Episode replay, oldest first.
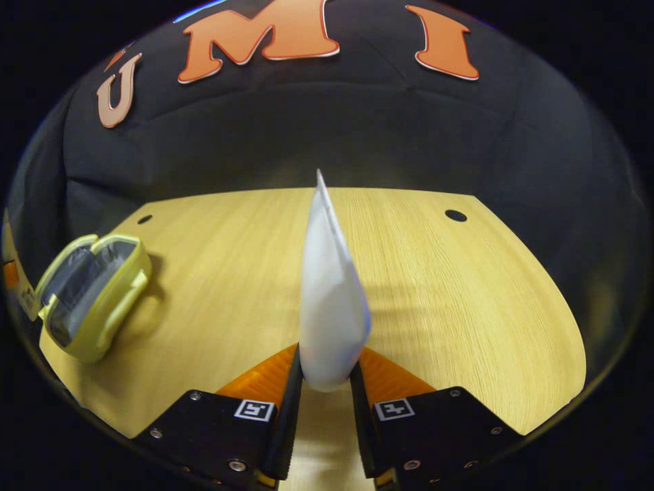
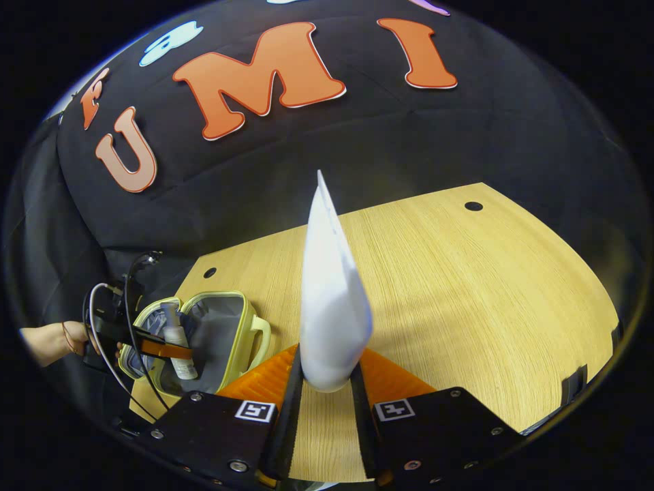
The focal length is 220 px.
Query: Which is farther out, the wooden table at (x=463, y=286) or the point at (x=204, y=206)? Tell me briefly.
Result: That would be the point at (x=204, y=206).
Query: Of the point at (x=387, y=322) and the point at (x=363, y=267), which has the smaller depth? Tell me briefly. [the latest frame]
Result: Looks like the point at (x=387, y=322).
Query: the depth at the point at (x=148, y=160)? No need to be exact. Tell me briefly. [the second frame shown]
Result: Its depth is about 42 centimetres.
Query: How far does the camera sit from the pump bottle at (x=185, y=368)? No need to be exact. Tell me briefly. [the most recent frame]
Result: Approximately 27 centimetres.
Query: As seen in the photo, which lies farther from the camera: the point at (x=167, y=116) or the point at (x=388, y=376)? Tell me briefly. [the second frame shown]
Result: That would be the point at (x=167, y=116).
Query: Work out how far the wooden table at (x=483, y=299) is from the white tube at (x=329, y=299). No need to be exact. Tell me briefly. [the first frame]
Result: Just about 28 centimetres.
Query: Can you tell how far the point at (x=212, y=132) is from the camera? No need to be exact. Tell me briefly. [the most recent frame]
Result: Estimated at 42 centimetres.
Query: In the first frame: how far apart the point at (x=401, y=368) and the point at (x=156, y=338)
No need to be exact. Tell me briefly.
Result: They're about 30 centimetres apart.
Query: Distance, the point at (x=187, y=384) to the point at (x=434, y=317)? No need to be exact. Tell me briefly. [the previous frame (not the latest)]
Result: 31 centimetres or so.
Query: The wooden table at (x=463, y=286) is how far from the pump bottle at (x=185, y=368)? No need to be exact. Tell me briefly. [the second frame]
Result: approx 53 centimetres
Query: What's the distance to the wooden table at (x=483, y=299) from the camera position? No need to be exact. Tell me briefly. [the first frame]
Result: Looks like 25 centimetres.
